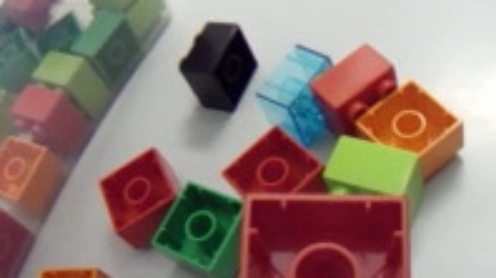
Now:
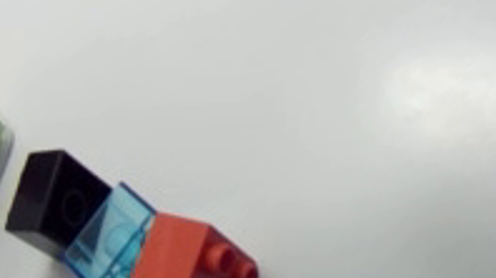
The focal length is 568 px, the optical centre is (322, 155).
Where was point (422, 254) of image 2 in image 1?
[479, 144]
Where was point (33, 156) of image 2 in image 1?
[212, 24]
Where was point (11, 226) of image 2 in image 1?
[186, 68]
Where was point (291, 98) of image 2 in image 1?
[405, 31]
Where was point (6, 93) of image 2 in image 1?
out of view
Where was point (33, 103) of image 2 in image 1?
out of view
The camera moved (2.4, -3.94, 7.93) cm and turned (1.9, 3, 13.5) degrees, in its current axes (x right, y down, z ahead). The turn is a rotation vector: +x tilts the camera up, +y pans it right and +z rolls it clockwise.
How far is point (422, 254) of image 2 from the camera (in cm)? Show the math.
In image 1: (479, 144)
Lens distortion: small
Without the rotation = (479, 144) rotated by (-1.9, -3, -13.5) degrees = (443, 130)
Disparity in y = 130 - 254 = -124 px
Pixels from centre = 130 - 155 = -25 px
Depth = (focal length * move down - pixels from centre * move ahead) / disparity = (568 * (-3.94) - (-25) * 7.93) / (-124) = (-2237.92 - (-198.25)) / (-124) = -2039.67 / (-124) = 16.4 cm
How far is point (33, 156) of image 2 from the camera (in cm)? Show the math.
In image 1: (212, 24)
Lens distortion: too large to triangulate
Depth by eye ~ 18.9 cm
